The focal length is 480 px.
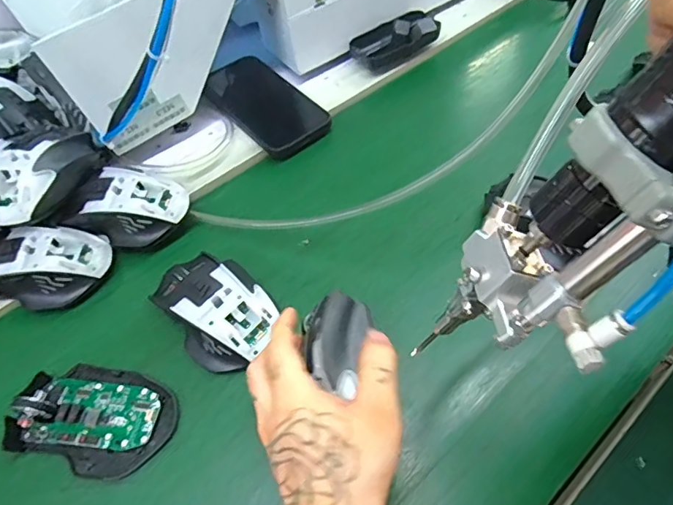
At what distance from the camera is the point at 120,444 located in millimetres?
358

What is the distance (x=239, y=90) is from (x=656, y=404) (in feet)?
2.030

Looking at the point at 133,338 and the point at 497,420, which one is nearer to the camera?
the point at 497,420

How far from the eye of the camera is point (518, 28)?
2.125 ft

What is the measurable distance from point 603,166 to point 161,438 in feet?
1.131

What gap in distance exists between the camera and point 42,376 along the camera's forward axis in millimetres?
386

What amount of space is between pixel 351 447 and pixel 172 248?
0.285 metres

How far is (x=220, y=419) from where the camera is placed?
0.366 metres

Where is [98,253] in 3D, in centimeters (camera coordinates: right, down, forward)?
(-20.5, 0.1, 44.0)

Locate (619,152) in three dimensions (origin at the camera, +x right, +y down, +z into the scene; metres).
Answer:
(0.085, -0.030, 0.138)

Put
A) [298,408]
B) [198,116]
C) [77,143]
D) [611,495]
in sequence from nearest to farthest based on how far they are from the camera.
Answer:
[298,408], [611,495], [77,143], [198,116]

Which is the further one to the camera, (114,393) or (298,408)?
(114,393)

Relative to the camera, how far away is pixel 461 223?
1.405 feet

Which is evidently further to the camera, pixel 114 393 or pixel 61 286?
pixel 61 286

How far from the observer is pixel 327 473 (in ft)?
0.820

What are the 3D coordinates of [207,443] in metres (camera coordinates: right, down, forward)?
(-0.092, 0.138, 0.357)

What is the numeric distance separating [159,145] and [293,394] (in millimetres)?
358

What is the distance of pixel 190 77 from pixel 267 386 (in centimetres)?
33.0

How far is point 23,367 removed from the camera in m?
0.410

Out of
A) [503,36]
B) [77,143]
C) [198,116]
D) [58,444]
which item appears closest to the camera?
[58,444]

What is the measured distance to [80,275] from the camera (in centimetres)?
42.3

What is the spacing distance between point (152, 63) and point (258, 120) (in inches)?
14.31

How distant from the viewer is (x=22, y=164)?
42.5 cm
